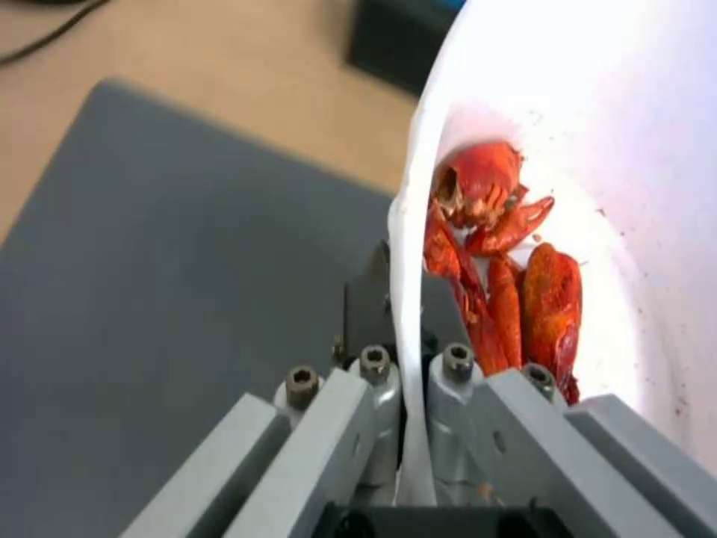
> Range to the surface at (160, 467)?
about 27.5 cm
> Find the depth of the surface at (190, 221).
about 36.1 cm
> Depth reading at the surface at (209, 284)?
about 34.3 cm
> From the camera's point of view, is the surface at (334, 67) more than 26 cm away? Write 1 for yes and 0 for no.
1
